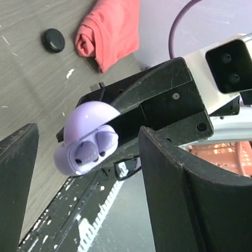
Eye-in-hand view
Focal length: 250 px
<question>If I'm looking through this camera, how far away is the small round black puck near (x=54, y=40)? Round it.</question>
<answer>0.48 m.</answer>
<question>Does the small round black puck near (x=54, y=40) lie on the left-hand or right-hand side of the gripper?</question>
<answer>Left.</answer>
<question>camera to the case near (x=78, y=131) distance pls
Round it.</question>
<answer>0.15 m.</answer>
